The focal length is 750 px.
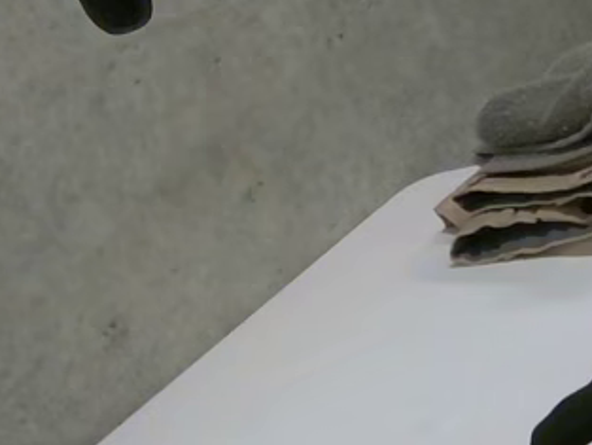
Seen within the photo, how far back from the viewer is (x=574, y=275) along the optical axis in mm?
509

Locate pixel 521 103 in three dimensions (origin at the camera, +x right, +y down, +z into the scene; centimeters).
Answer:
(18.7, -9.9, 59.8)

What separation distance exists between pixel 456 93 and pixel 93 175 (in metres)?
0.558

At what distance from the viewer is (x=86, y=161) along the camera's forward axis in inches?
27.88

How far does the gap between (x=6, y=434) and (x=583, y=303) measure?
469mm

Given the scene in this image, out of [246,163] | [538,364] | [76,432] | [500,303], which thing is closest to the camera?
[538,364]

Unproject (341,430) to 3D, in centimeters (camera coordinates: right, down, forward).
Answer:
(3.0, 13.4, 48.5)

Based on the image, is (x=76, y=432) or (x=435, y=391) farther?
(x=76, y=432)

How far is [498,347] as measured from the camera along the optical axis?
0.476 m

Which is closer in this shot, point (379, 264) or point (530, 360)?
point (530, 360)

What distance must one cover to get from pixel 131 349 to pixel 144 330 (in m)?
0.021

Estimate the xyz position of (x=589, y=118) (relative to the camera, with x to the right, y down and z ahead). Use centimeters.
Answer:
(22.3, -7.9, 53.8)

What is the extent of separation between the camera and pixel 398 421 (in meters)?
0.459

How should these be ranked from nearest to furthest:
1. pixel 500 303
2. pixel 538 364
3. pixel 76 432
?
1. pixel 538 364
2. pixel 500 303
3. pixel 76 432

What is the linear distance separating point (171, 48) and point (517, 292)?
1.446ft

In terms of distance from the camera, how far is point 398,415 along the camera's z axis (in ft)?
1.527

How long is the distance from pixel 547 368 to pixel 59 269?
17.26 inches

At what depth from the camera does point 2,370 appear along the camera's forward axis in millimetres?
648

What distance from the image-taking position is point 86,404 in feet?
2.253

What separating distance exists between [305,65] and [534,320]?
496 millimetres

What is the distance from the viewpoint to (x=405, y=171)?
38.23 inches

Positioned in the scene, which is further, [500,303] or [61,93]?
[61,93]

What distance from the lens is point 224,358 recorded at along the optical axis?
0.719 m
